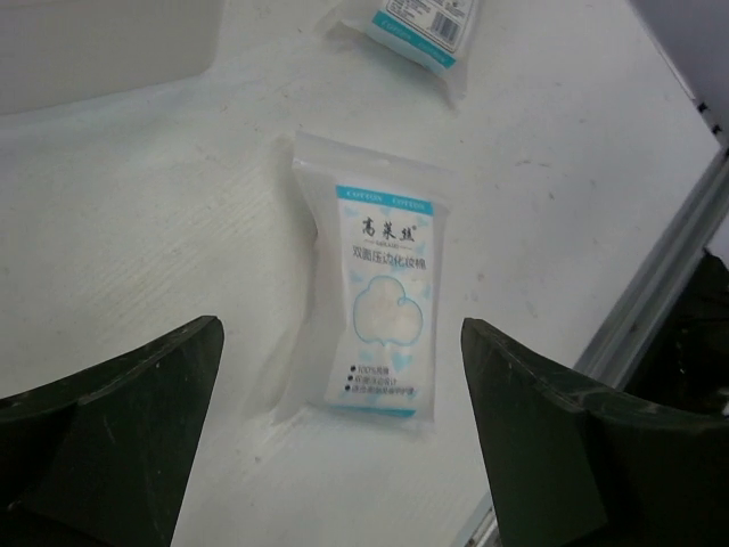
Of pixel [147, 304] and pixel [119, 504], nearest the camera position is pixel [119, 504].
Of pixel [40, 72] and pixel [538, 197], nearest the camera position is pixel [40, 72].
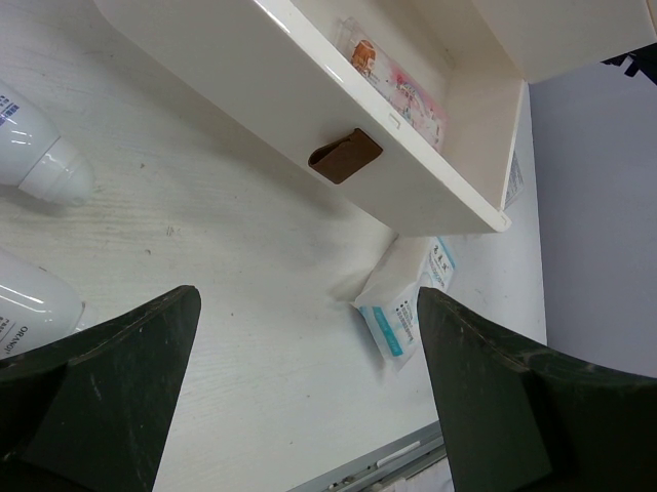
Of pixel [246, 423] and pixel [281, 64], nearest the camera position is pixel [281, 64].
Of pixel [528, 406] and pixel [507, 70], nearest the camera position is pixel [528, 406].
